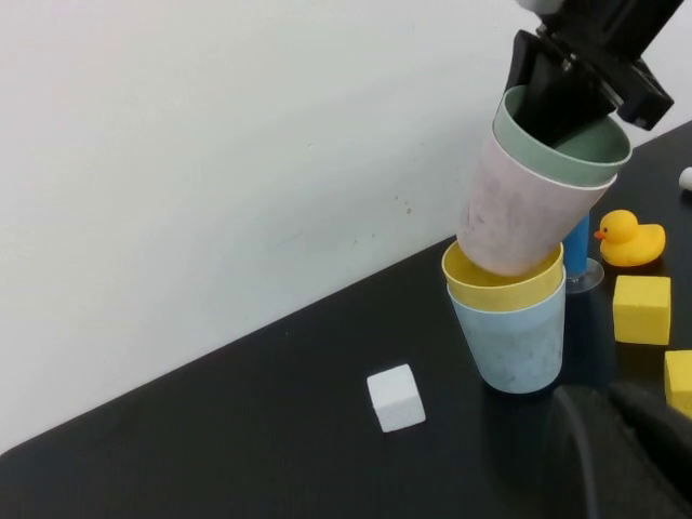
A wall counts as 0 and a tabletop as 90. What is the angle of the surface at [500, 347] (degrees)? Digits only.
9
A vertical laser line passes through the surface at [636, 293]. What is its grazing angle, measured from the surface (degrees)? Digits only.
89
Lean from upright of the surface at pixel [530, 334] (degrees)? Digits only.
9
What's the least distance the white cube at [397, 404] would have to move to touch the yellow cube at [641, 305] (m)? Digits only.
0.152
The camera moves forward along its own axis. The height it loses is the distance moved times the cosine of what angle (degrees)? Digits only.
61
